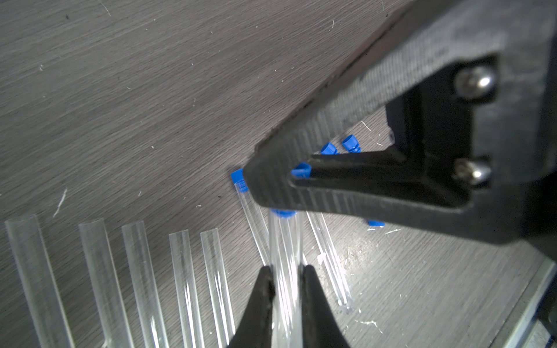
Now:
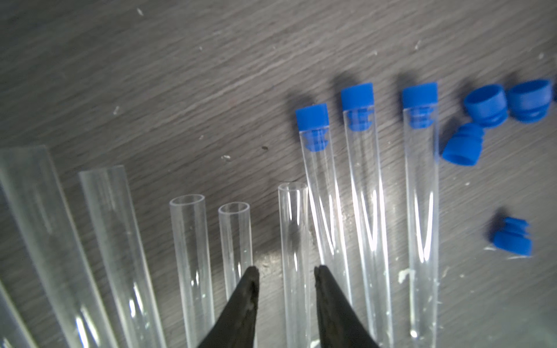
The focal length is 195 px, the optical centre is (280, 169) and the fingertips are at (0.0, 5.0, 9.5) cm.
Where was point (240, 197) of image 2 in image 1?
[209, 226]
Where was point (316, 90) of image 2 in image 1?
[242, 162]
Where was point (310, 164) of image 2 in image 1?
[244, 201]
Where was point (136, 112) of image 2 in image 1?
[150, 192]
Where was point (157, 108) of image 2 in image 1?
[161, 187]
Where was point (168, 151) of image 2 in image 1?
[166, 209]
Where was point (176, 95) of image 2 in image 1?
[170, 180]
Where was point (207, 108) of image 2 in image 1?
[186, 183]
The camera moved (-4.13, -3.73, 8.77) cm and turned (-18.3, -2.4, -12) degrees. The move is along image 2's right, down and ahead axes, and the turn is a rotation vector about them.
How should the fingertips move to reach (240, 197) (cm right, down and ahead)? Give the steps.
In image 1: (209, 226)
Lens distortion: small
With the camera's turn undone = (209, 226) rotated by (18.3, 2.4, 12) degrees = (217, 148)
Disparity in y = 148 − 197 = -49 px
Pixels from centre = 148 − 169 = -21 px
Depth = (focal length × move down − pixels from centre × move ahead) ÷ disparity = (195 × (-3.73) − (-21) × 8.77) ÷ (-49) = (-727.35 − (-184.17)) ÷ (-49) = -543.18 ÷ (-49) = 11.1 cm
Right of the camera = (x − centre x) × depth ÷ focal length = (240 − 280) × 11.1 ÷ 195 = -2.3 cm
Down from the camera = (y − centre y) × depth ÷ focal length = (197 − 169) × 11.1 ÷ 195 = 1.6 cm
From the fingertips = (right, down, depth) − fingertips = (-2.3, 1.6, 11.1) − (0.0, 5.0, 9.5) = (-2.3, -3.4, 1.6) cm
Would closing now pinch that exact spot? no
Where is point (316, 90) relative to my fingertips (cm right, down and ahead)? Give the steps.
In image 1: (242, 162)
Lens distortion: small
With the camera's turn undone = (242, 162) rotated by (18.3, 2.4, 12) degrees = (257, 90)
Disparity in x = 257 − 316 = -59 px
Pixels from centre = 257 − 280 = -23 px
Depth = (focal length × move right − pixels from centre × move ahead) ÷ disparity = (195 × (-4.13) − (-23) × 8.77) ÷ (-59) = (-805.35 − (-201.71)) ÷ (-59) = -603.64 ÷ (-59) = 10.2 cm
Right of the camera ≈ 1.9 cm
Down from the camera ≈ -3.9 cm
From the fingertips = (right, down, depth) − fingertips = (1.9, -3.9, 10.2) − (0.0, 5.0, 9.5) = (1.9, -8.9, 0.7) cm
Would closing now pinch that exact spot? no
